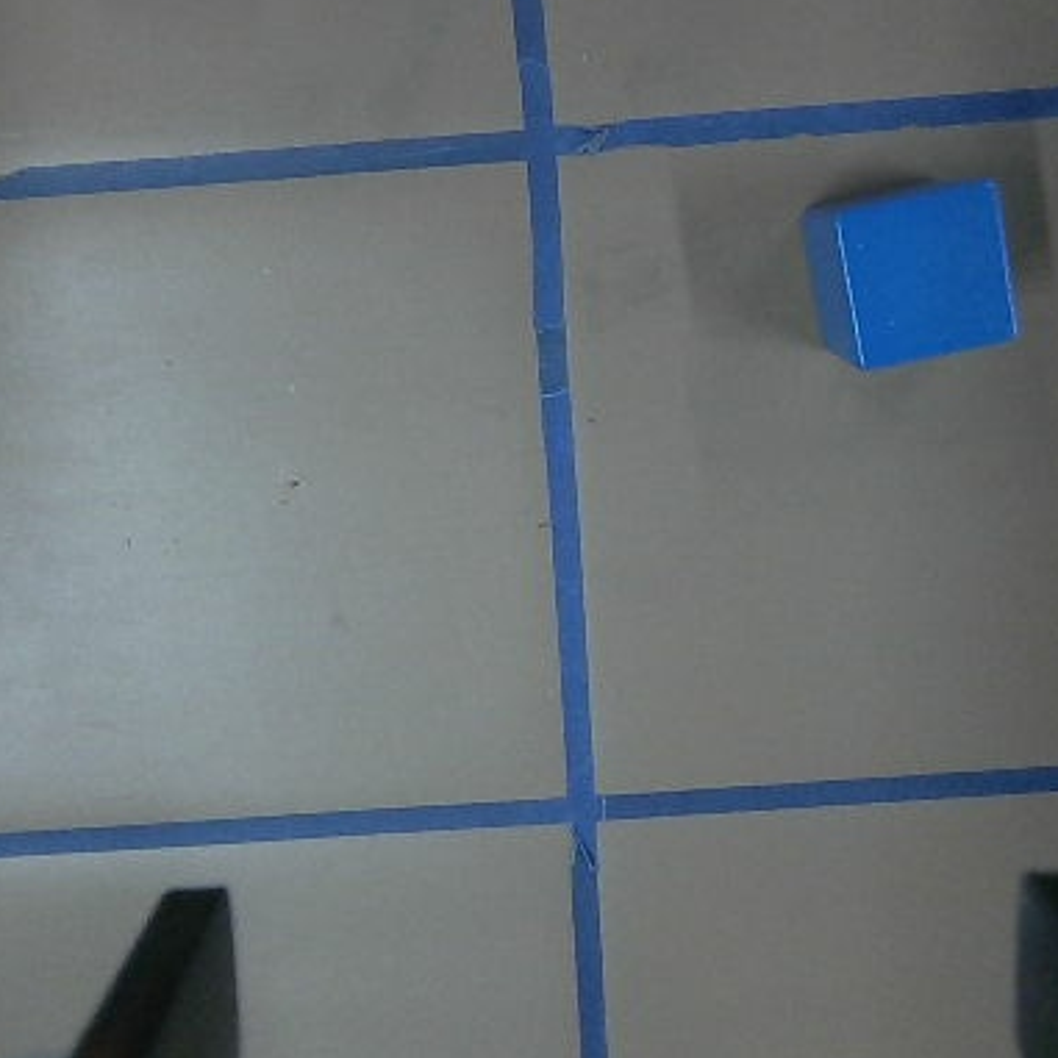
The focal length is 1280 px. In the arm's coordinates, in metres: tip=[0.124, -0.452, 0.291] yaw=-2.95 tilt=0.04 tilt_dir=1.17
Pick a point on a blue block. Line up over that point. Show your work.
Blue block: at (909, 265)
Going straight down, the gripper lands at: (579, 501)
Offset right in the picture ≈ 0.099 m
Offset up in the picture ≈ 0.081 m
Picture right, in the arm's axes = (cos(yaw), sin(yaw)) = (cos(-2.95), sin(-2.95)) = (-0.982, -0.190)
Picture up, in the arm's axes = (-sin(yaw), cos(yaw)) = (0.190, -0.982)
Move = offset right × picture right + offset up × picture up = 0.099 × (-0.982, -0.190) + 0.081 × (0.190, -0.982) = (-0.082, -0.098) m
Target = tip + move = (0.124, -0.452) + (-0.082, -0.098) = (0.042, -0.550) m
Length of the move = √((-0.082)² + (-0.098)²) = 0.128 m
Lined up already (within 0.02 m)? 0.128 ≥ 0.02, so no
